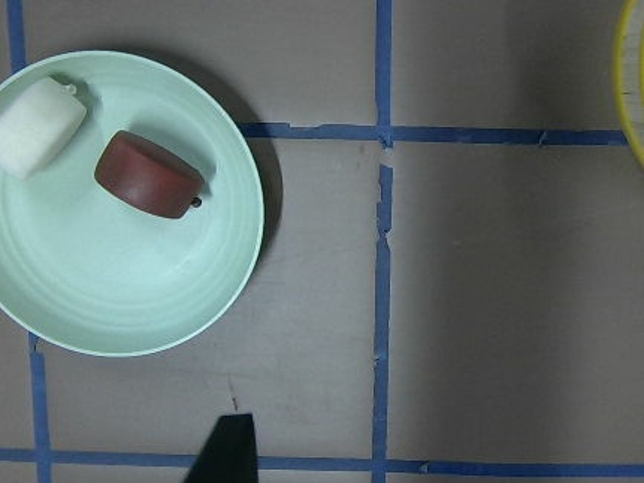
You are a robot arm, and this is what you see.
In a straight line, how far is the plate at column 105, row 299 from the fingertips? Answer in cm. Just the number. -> 38.9
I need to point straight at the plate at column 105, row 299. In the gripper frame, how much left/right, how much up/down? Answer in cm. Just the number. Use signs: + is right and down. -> (-22.4, 5.9)
